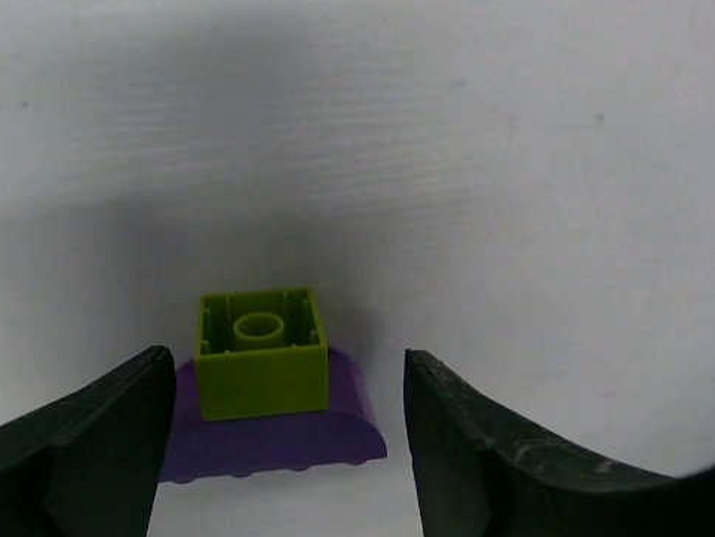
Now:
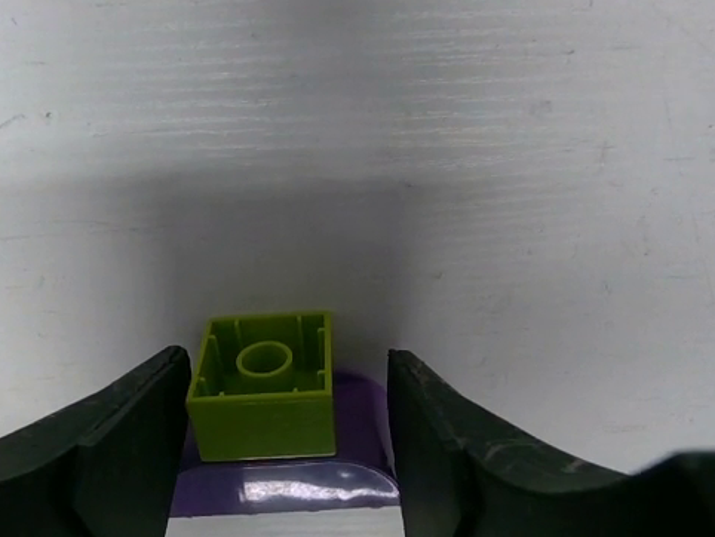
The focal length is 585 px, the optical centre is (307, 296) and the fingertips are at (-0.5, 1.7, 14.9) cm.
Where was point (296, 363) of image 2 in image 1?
[286, 330]
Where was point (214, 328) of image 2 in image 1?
[207, 303]
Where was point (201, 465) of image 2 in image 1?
[201, 425]
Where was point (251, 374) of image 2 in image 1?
[248, 337]
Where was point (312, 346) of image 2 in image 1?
[297, 316]
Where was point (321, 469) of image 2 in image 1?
[314, 421]
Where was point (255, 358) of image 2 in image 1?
[249, 325]
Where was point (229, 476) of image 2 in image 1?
[228, 435]
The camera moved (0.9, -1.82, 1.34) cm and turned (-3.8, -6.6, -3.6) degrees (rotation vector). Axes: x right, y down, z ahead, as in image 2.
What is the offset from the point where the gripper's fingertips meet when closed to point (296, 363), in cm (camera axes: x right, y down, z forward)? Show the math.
Match in image 1: (286, 330)
Lens distortion: small
Corrected for the turn = (286, 330) rotated by (3.8, 6.6, 3.6) degrees = (353, 292)
Shift in y = 292 − 363 = -71 px
Pixels from centre = 292 − 296 = -4 px
Depth = (focal length × move down − pixels from centre × move ahead) ÷ shift = (585 × (-1.82) − (-4) × 1.34) ÷ (-71) = (-1064.7 − (-5.36)) ÷ (-71) = -1059.34 ÷ (-71) = 14.9 cm
Right of the camera = (x − centre x) × depth ÷ focal length = (296 − 307) × 14.9 ÷ 585 = -0.3 cm
Down from the camera = (y − centre y) × depth ÷ focal length = (363 − 296) × 14.9 ÷ 585 = 1.7 cm
From the fingertips = (right, down, depth) − fingertips = (-0.3, 1.7, 14.9) − (-0.5, 1.7, 14.9) = (0.2, 0.0, 0.0) cm
Between the fingers? yes
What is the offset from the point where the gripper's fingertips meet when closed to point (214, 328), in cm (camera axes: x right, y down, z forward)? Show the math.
Match in image 1: (207, 303)
Lens distortion: small
Corrected for the turn = (207, 303) rotated by (3.8, 6.6, 3.6) degrees = (276, 260)
Shift in y = 260 − 328 = -68 px
Pixels from centre = 260 − 296 = -36 px
Depth = (focal length × move down − pixels from centre × move ahead) ÷ shift = (585 × (-1.82) − (-36) × 1.34) ÷ (-68) = (-1064.7 − (-48.24)) ÷ (-68) = -1016.46 ÷ (-68) = 14.9 cm
Right of the camera = (x − centre x) × depth ÷ focal length = (214 − 307) × 14.9 ÷ 585 = -2.4 cm
Down from the camera = (y − centre y) × depth ÷ focal length = (328 − 296) × 14.9 ÷ 585 = 0.8 cm
From the fingertips = (right, down, depth) − fingertips = (-2.4, 0.8, 14.9) − (-0.5, 1.7, 14.9) = (-1.9, -0.9, 0.0) cm
Between the fingers? maybe
